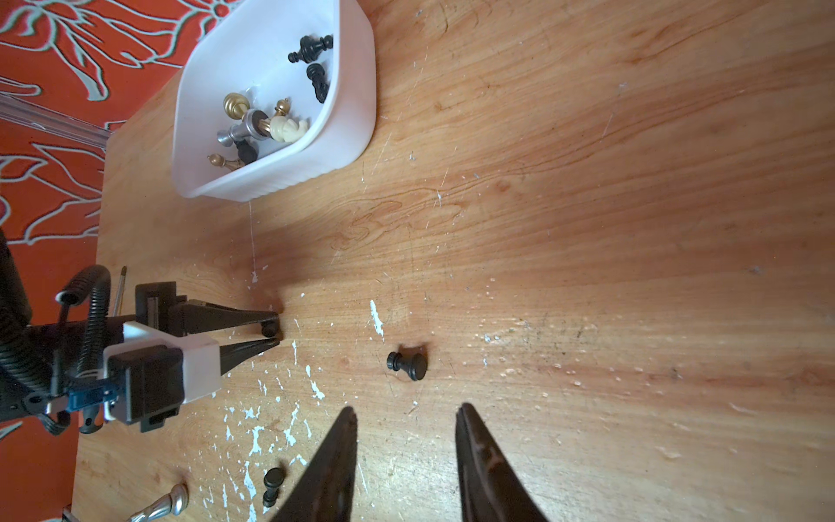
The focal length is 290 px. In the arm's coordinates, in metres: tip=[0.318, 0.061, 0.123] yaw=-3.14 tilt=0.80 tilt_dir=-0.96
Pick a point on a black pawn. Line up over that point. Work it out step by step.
Black pawn: pixel (413, 365)
Spot straight below the gripper: (497, 364)
Gap right in the picture ≈ -0.054 m
Gap up in the picture ≈ -0.003 m
Picture right, in the arm's axes = (cos(yaw), sin(yaw)) = (cos(-3.14), sin(-3.14)) = (-1.000, -0.002)
Picture up, in the arm's axes = (-sin(yaw), cos(yaw)) = (0.002, -1.000)
Move = gap right × picture right + gap up × picture up = -0.054 × (-1.000, -0.002) + (-0.003) × (0.002, -1.000) = (0.054, 0.003) m
New position = tip + move = (0.318, 0.061) + (0.054, 0.003) = (0.372, 0.064) m
Distance to move = √(0.054² + 0.003²) = 0.054 m
Lined up before the move (within 0.02 m)? 0.054 ≥ 0.02, so no
